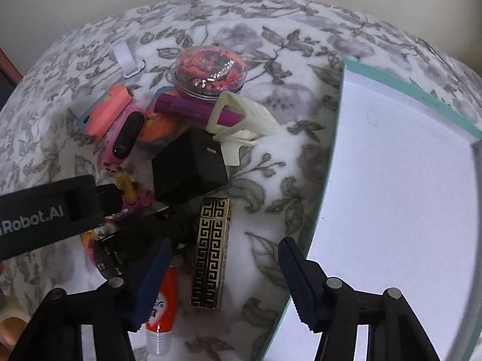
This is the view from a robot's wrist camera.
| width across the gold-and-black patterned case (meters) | 0.020 |
